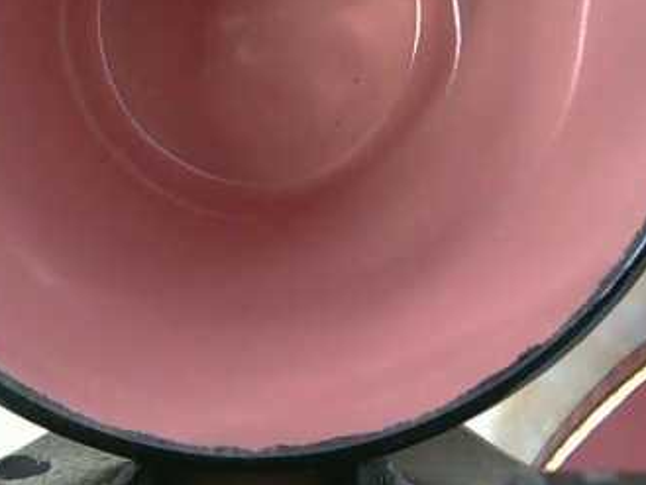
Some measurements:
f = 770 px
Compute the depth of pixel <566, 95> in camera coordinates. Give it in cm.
I'd estimate 9.2 cm.
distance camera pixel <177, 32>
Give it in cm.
It's 12.9 cm away.
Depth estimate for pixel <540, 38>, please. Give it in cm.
I'd say 9.8 cm.
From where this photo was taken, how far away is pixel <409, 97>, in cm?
12.8 cm from the camera.
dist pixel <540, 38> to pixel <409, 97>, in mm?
Estimated: 33 mm.
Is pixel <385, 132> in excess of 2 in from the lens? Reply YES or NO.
YES
